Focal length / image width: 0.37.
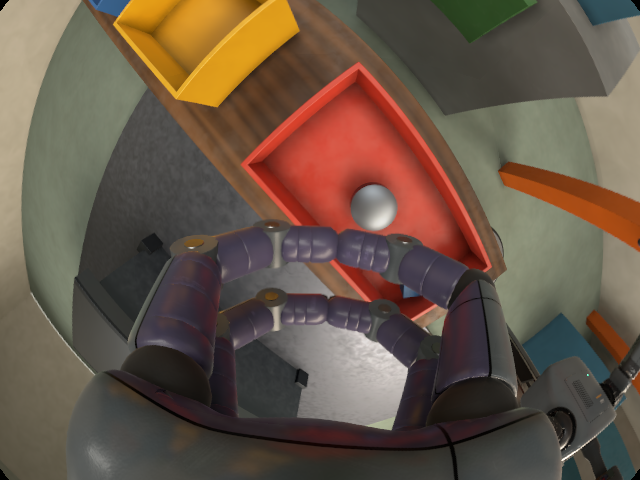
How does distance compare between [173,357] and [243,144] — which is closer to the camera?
[173,357]

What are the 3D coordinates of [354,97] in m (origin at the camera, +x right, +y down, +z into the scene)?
(0.069, -0.285, 0.412)

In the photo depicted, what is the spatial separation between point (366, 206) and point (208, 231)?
1.32 metres

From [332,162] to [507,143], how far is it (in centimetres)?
143.2

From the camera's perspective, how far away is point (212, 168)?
1305mm

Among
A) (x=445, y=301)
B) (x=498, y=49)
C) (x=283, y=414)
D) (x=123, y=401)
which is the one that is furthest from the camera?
(x=283, y=414)

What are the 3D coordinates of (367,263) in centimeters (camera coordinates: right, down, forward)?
(2.3, 1.1, 11.2)

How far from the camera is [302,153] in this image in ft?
1.53

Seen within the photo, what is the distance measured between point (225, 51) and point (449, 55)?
2.853 feet

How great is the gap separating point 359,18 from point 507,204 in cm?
152.0

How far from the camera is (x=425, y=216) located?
494 mm

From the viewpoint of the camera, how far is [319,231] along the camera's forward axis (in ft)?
0.38

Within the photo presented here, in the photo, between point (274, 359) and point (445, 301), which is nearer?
point (445, 301)

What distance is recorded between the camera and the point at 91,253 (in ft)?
5.68

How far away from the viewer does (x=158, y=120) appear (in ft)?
3.91

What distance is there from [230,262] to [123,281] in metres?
1.62

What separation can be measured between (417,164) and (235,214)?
47.50 inches

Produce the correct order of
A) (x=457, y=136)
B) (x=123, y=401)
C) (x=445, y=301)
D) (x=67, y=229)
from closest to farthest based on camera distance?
(x=123, y=401) < (x=445, y=301) < (x=457, y=136) < (x=67, y=229)

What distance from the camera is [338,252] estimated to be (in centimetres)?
11.6

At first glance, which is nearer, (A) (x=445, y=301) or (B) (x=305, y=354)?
(A) (x=445, y=301)

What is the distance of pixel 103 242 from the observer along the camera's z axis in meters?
1.64

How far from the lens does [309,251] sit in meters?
0.11

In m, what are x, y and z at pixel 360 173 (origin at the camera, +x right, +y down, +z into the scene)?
(0.084, -0.138, 0.472)
